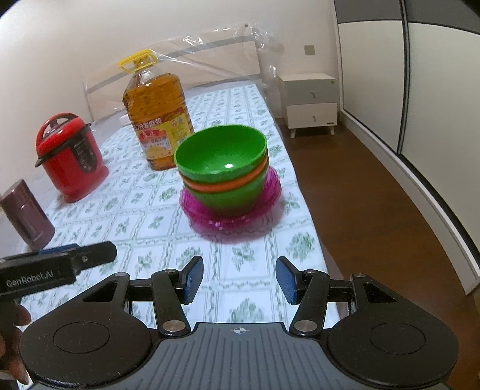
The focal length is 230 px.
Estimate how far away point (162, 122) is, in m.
0.54
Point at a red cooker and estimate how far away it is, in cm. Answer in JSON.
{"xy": [69, 153], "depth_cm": 52.6}
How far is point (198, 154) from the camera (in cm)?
39.3
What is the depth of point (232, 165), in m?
0.41
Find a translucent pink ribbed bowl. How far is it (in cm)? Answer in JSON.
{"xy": [199, 214], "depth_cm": 37.4}
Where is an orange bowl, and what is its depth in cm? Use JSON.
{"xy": [232, 184], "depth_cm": 31.7}
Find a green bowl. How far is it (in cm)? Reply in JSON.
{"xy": [219, 153], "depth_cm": 41.2}
